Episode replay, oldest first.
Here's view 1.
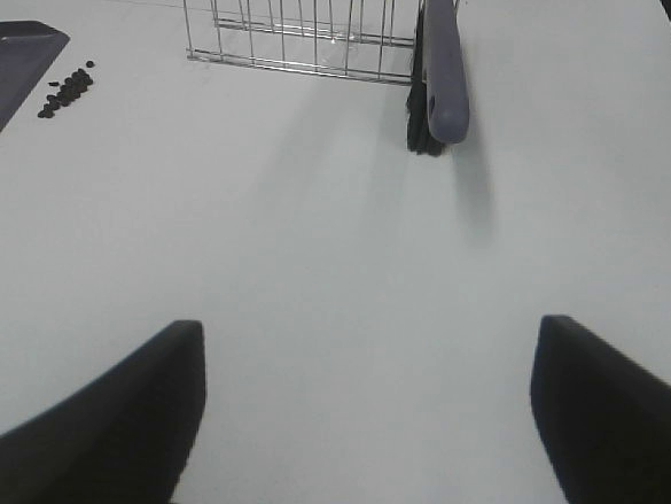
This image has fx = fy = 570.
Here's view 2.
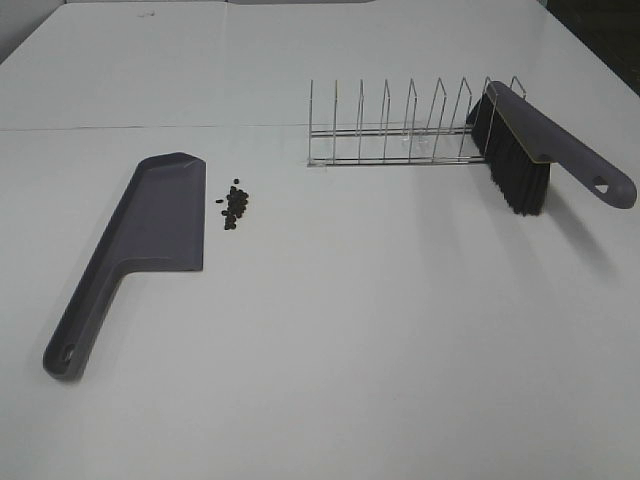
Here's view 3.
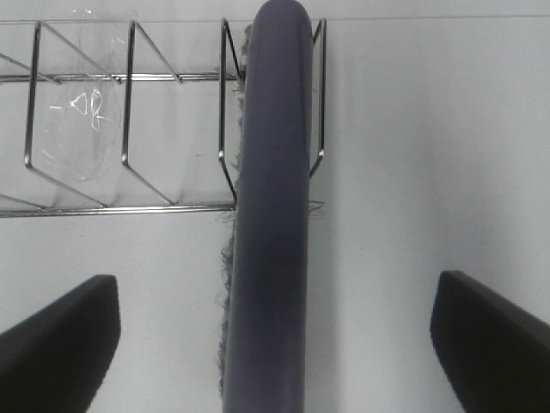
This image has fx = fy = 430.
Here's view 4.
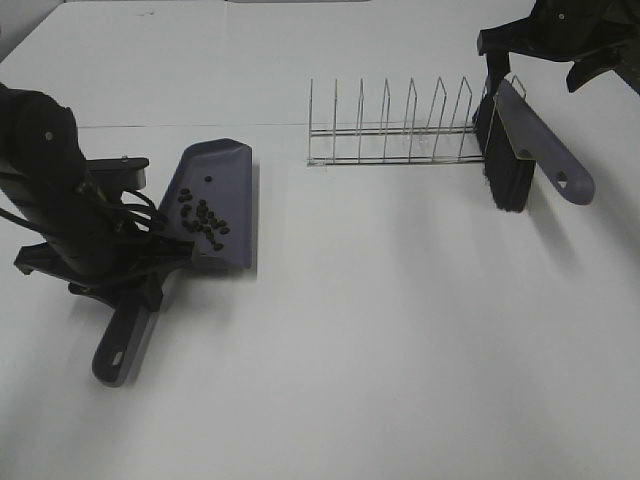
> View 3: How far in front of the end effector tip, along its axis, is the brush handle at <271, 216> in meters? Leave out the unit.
0.053
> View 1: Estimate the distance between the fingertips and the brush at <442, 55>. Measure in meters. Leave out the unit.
0.370
